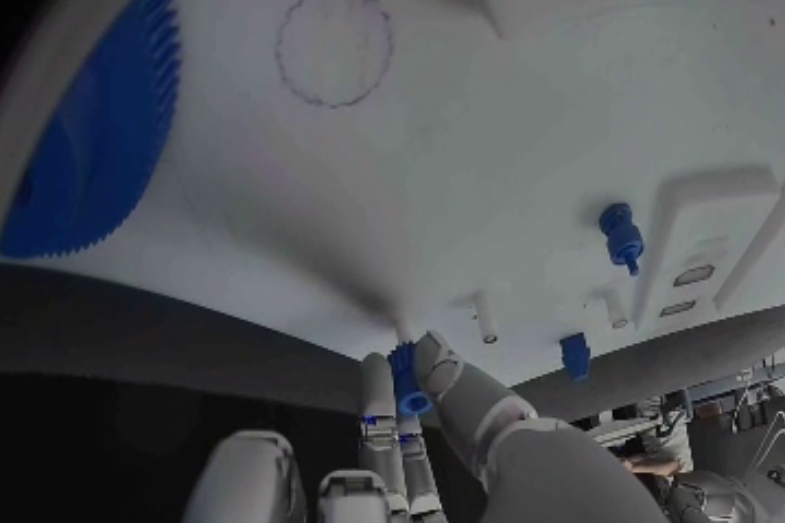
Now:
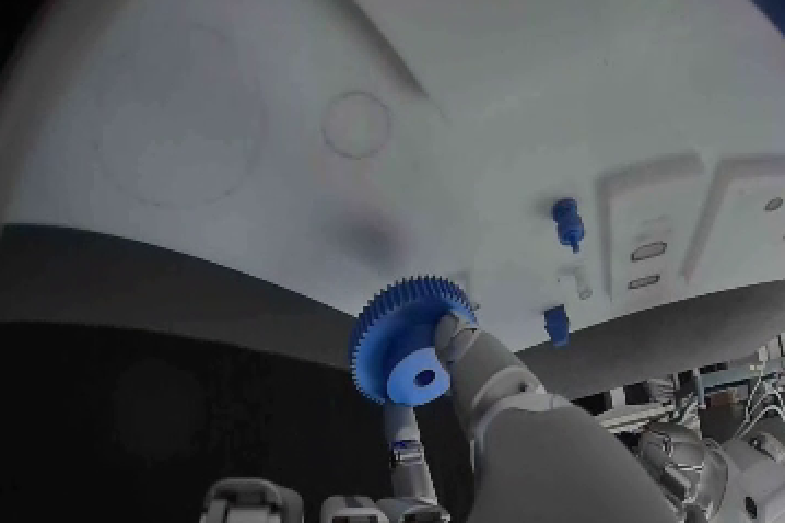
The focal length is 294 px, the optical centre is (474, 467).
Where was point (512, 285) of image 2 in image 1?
[533, 310]
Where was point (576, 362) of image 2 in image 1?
[577, 389]
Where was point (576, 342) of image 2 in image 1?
[584, 369]
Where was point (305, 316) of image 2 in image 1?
[271, 350]
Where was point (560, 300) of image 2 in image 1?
[580, 328]
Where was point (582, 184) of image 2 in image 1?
[643, 190]
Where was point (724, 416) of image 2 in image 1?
[711, 428]
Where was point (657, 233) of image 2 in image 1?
[710, 255]
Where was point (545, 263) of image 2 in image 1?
[576, 285]
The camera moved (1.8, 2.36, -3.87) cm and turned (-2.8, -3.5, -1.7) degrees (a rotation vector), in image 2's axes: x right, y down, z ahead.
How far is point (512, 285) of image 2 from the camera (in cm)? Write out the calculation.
Match in image 1: (533, 310)
Lens distortion: too large to triangulate
Depth ≈ 18.6 cm
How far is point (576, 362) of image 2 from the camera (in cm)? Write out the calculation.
Match in image 1: (577, 389)
Lens distortion: too large to triangulate
Depth ≈ 39.1 cm
